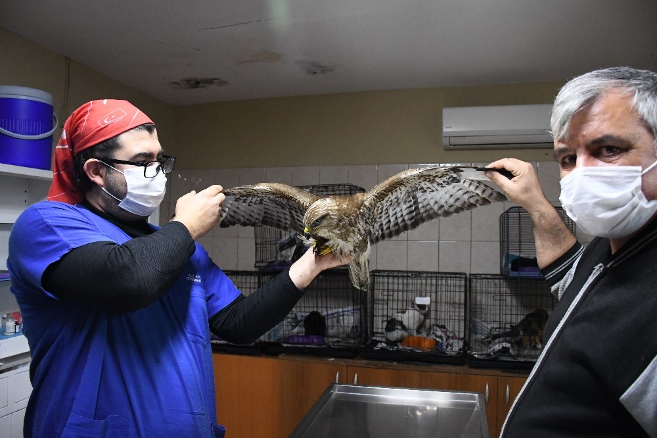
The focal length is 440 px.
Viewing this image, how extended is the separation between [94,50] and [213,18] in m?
1.07

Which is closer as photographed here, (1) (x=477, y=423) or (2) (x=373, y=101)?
(1) (x=477, y=423)

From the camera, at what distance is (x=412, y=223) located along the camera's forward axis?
1911 millimetres

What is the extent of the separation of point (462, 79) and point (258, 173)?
6.35 ft

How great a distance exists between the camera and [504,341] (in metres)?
3.07

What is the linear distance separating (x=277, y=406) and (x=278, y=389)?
120 millimetres

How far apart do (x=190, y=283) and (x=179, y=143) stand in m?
3.28

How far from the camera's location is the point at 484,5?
2385 mm

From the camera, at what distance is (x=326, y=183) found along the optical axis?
12.7 ft

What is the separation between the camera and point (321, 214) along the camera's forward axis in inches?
62.1

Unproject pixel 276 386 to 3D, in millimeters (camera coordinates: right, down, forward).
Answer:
(-378, 1209, 3162)

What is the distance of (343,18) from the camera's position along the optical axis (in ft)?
8.34

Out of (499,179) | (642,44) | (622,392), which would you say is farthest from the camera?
(642,44)

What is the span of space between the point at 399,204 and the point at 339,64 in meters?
1.75

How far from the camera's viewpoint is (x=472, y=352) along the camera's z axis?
306cm

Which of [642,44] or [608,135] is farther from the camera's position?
[642,44]

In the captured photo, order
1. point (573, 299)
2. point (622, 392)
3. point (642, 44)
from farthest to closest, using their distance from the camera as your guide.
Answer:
point (642, 44) → point (573, 299) → point (622, 392)

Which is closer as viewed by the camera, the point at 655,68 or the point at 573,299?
the point at 573,299

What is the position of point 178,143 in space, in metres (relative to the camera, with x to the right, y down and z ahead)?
(-1.49, -0.75, 4.33)

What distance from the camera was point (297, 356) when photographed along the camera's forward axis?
10.5 feet

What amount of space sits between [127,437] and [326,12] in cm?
225

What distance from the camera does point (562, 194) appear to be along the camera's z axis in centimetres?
99

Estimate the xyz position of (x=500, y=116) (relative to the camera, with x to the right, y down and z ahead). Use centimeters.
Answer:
(132, -79, 337)
